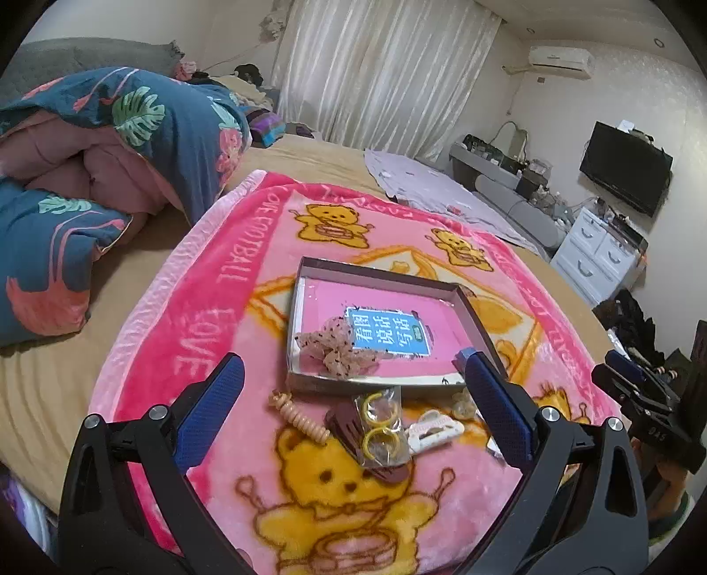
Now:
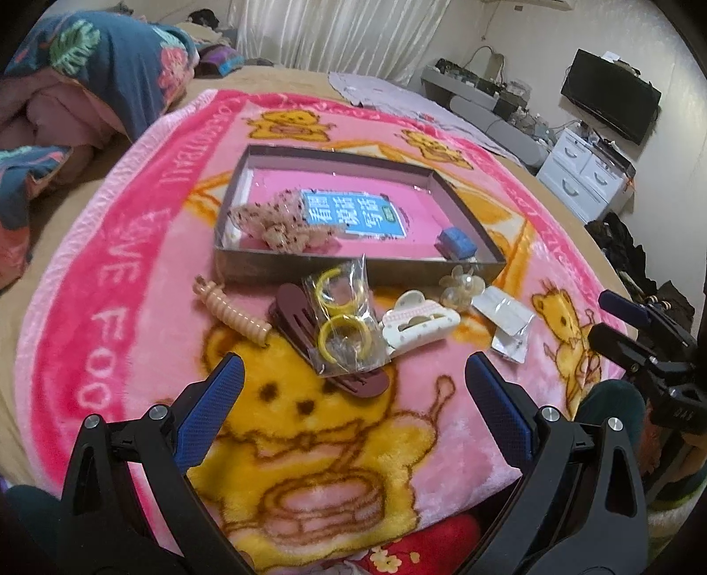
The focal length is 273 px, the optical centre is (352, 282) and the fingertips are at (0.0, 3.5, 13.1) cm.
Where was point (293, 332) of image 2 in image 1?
[344, 436]
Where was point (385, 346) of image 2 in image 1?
[408, 449]
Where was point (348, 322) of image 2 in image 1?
[385, 433]
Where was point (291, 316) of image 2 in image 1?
[344, 425]
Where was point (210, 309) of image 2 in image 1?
[283, 416]
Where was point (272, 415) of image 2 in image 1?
[327, 491]
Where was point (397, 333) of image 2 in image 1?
[418, 441]
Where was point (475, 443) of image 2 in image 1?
[466, 515]
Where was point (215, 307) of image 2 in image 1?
[288, 415]
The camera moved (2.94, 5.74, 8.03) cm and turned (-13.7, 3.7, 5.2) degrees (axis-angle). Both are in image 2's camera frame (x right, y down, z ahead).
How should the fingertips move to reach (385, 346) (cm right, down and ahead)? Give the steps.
Same point in image 1: (408, 449)
Lens distortion: too large to triangulate
Depth ≈ 18.3 cm
Right of the camera ≈ 2.3 cm
Down from the camera ≈ 4.5 cm
Offset = (right, down, depth) - fingertips = (2.3, 4.5, 18.3) - (0.0, 3.5, 13.1) = (2.3, 1.0, 5.2) cm
Is that point where the fingertips would close? no
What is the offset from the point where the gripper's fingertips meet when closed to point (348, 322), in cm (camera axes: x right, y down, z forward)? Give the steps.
Same point in image 1: (385, 433)
Lens distortion: too large to triangulate
Depth ≈ 18.7 cm
Right of the camera = (x - centre x) * depth / focal length = (348 - 352) * 18.7 / 273 = -0.3 cm
Down from the camera = (y - centre y) * depth / focal length = (322 - 282) * 18.7 / 273 = 2.7 cm
Offset = (right, down, depth) - fingertips = (-0.3, 2.7, 18.7) - (0.0, 3.5, 13.1) = (-0.3, -0.8, 5.6) cm
Is that point where the fingertips would close? no
